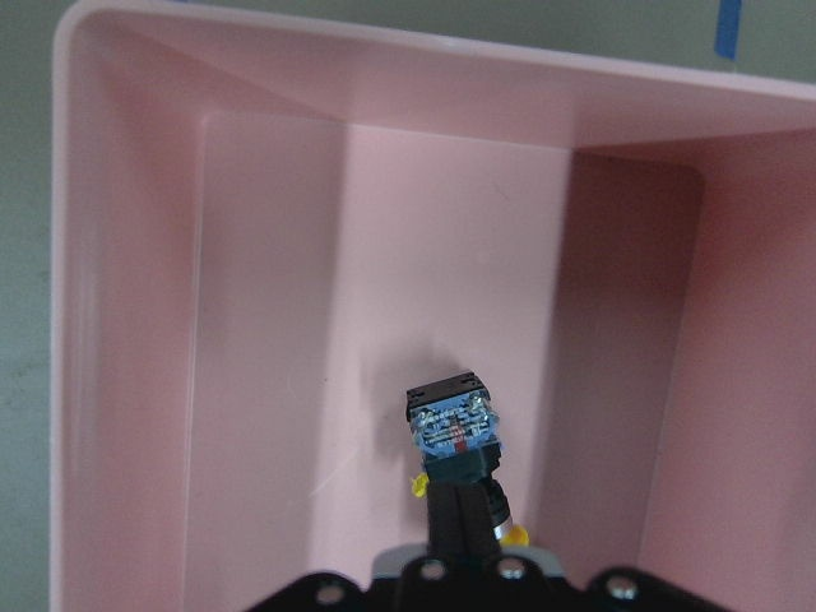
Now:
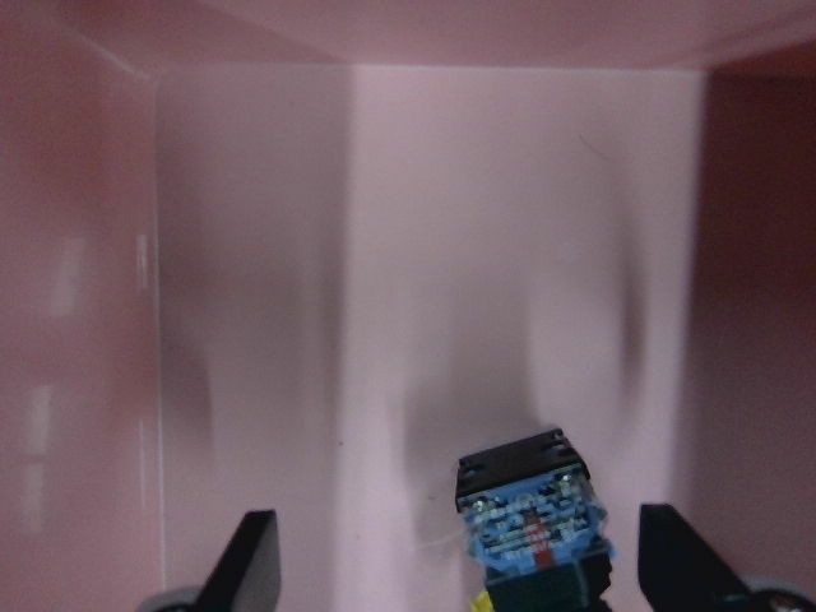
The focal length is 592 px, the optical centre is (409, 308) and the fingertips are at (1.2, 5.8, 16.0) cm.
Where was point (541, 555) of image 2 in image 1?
[459, 444]
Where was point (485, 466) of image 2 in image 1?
[424, 393]
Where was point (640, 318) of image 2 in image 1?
[525, 302]
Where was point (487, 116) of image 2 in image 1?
[435, 167]
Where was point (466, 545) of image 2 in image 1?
[414, 439]
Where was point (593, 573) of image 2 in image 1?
[489, 456]
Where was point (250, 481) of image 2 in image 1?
[257, 402]
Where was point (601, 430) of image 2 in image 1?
[497, 373]
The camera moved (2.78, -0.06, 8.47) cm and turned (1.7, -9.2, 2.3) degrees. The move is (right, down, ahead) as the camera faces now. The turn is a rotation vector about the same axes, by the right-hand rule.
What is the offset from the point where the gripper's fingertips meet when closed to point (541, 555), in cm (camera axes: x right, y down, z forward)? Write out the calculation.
Same point in image 1: (459, 444)
Lens distortion: small
Without the rotation = (459, 444) rotated by (-1.7, 9.2, -2.3) degrees = (564, 463)
Shift in y = 463 − 555 = -92 px
Pixels from centre = 463 − 308 = 155 px
Depth = (focal length × move down − pixels from centre × move ahead) / shift = (592 × (-0.06) − 155 × 8.47) / (-92) = (-35.52 − 1312.85) / (-92) = -1348.37 / (-92) = 14.7 cm
Right of the camera = (x − centre x) × depth / focal length = (541 − 409) × 14.7 / 592 = 3.3 cm
Down from the camera = (y − centre y) × depth / focal length = (555 − 308) × 14.7 / 592 = 6.1 cm
Offset = (right, down, depth) − fingertips = (3.3, 6.1, 14.7) − (1.2, 5.8, 16.0) = (2.1, 0.3, -1.3) cm
Between the fingers? maybe
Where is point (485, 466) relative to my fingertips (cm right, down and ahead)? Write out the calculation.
Same point in image 1: (424, 393)
Lens distortion: small
Without the rotation = (424, 393) rotated by (-1.7, 9.2, -2.3) degrees = (524, 410)
Shift in y = 410 − 466 = -56 px
Pixels from centre = 410 − 308 = 102 px
Depth = (focal length × move down − pixels from centre × move ahead) / shift = (592 × (-0.06) − 102 × 8.47) / (-56) = (-35.52 − 863.94) / (-56) = -899.46 / (-56) = 16.1 cm
Right of the camera = (x − centre x) × depth / focal length = (485 − 409) × 16.1 / 592 = 2.1 cm
Down from the camera = (y − centre y) × depth / focal length = (466 − 308) × 16.1 / 592 = 4.3 cm
Offset = (right, down, depth) − fingertips = (2.1, 4.3, 16.1) − (1.2, 5.8, 16.0) = (0.9, -1.5, 0.1) cm
Between the fingers? maybe
